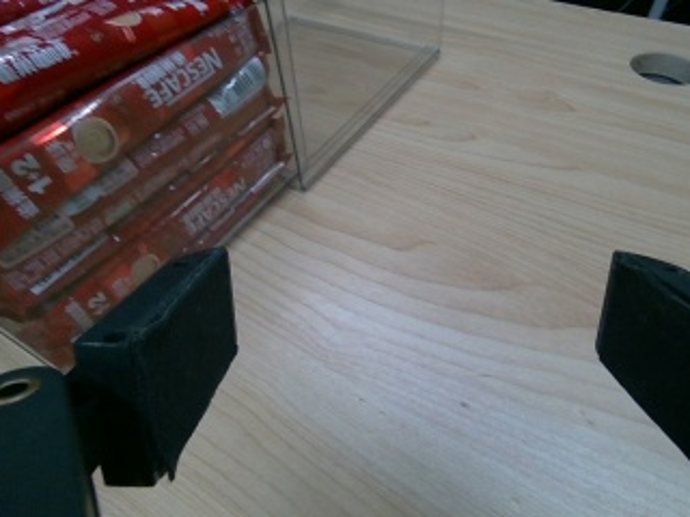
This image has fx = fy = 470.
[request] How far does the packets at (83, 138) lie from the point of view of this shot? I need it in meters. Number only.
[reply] 0.159
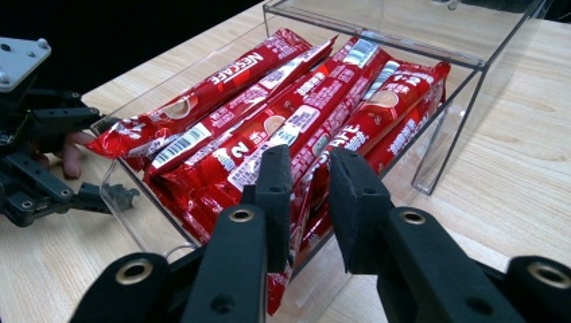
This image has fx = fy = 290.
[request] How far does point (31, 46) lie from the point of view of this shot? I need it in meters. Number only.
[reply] 0.194
